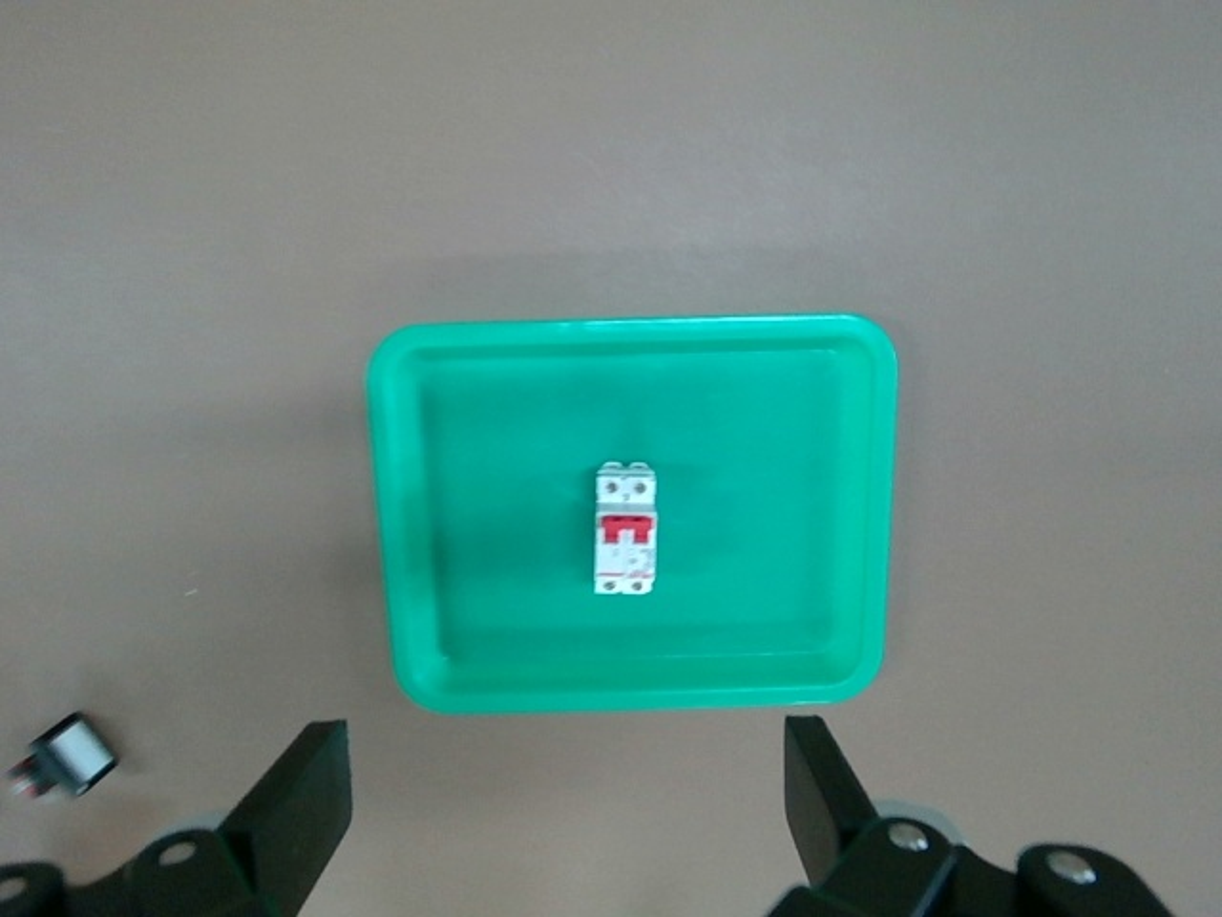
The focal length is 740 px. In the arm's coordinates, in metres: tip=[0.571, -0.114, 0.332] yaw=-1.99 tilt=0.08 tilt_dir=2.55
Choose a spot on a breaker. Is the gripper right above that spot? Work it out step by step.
Breaker: pixel (627, 530)
Going straight down, the gripper lands at: (601, 451)
Error right in the image ≈ 0.017 m
Error up in the image ≈ -0.035 m
Image right, in the arm's axes = (cos(yaw), sin(yaw)) = (cos(-1.99), sin(-1.99)) = (-0.407, -0.913)
Image up, in the arm's axes = (-sin(yaw), cos(yaw)) = (0.913, -0.407)
Move = error right × image right + error up × image up = 0.017 × (-0.407, -0.913) + (-0.035) × (0.913, -0.407) = (-0.039, -0.001) m
Target = tip + move = (0.571, -0.114) + (-0.039, -0.001) = (0.532, -0.115) m
Length of the move = √((-0.039)² + (-0.001)²) = 0.039 m
Lined up (within 0.02 m)? 0.039 ≥ 0.02, so no
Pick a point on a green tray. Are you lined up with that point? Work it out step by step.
Green tray: pixel (413, 650)
Going straight down, the gripper lands at: (601, 451)
Error right in the image ≈ -0.131 m
Error up in the image ≈ -0.134 m
Image right, in the arm's axes = (cos(yaw), sin(yaw)) = (cos(-1.99), sin(-1.99)) = (-0.407, -0.913)
Image up, in the arm's axes = (-sin(yaw), cos(yaw)) = (0.913, -0.407)
Move = error right × image right + error up × image up = -0.131 × (-0.407, -0.913) + (-0.134) × (0.913, -0.407) = (-0.069, 0.174) m
Target = tip + move = (0.571, -0.114) + (-0.069, 0.174) = (0.502, 0.060) m
Length of the move = √((-0.069)² + 0.174²) = 0.187 m
Lined up (within 0.02 m)? 0.187 ≥ 0.02, so no
